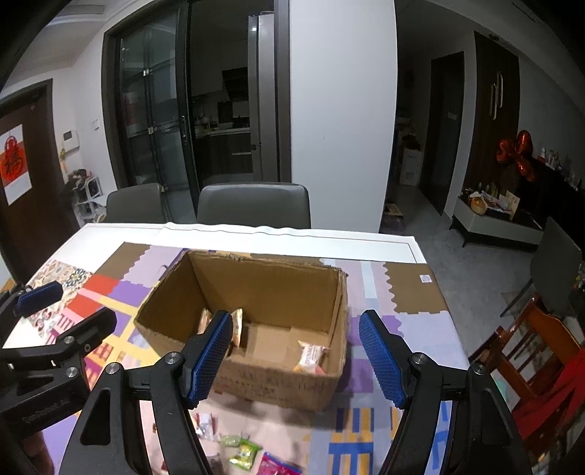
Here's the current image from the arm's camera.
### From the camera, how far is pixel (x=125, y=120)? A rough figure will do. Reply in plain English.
From the viewpoint of this photo, pixel (x=125, y=120) is 1.2 m away.

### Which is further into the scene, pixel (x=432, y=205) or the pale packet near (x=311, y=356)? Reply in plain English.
Of the two, pixel (x=432, y=205) and the pale packet near (x=311, y=356), the farther is pixel (x=432, y=205).

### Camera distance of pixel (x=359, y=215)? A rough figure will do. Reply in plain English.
From the lens, pixel (x=359, y=215) is about 1.4 m away.

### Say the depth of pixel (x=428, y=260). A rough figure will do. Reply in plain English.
Looking through the camera, pixel (x=428, y=260) is about 1.7 m away.

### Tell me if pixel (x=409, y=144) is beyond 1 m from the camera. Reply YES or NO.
YES

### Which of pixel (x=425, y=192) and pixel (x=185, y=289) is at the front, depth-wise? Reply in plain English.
Of pixel (x=425, y=192) and pixel (x=185, y=289), the lower depth value goes to pixel (x=185, y=289).

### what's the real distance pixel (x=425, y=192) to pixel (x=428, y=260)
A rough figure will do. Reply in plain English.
The actual distance between pixel (x=425, y=192) and pixel (x=428, y=260) is close to 1.7 m.

